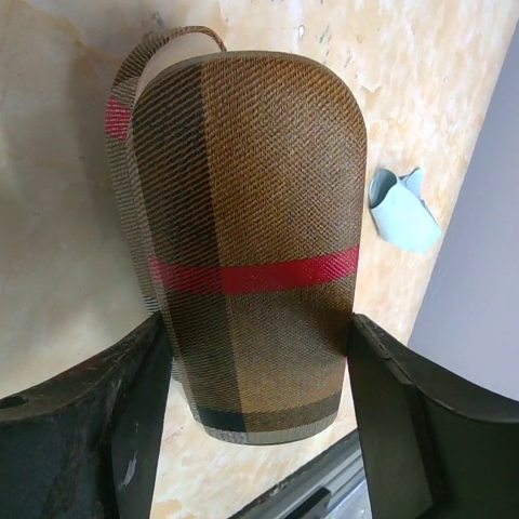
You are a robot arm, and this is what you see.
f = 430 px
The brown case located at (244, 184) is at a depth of 10.3 centimetres.
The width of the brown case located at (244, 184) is 7.7 centimetres.
